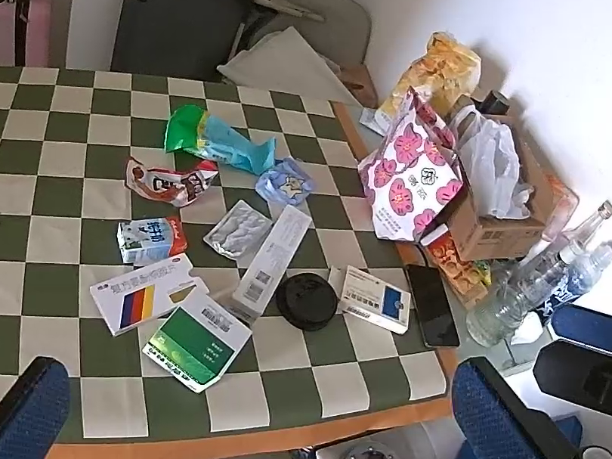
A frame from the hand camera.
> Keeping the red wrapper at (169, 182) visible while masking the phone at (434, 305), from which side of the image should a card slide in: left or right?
Right.
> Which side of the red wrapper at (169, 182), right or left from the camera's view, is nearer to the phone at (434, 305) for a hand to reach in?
Right.
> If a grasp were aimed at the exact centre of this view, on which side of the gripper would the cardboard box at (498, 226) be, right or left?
Right.
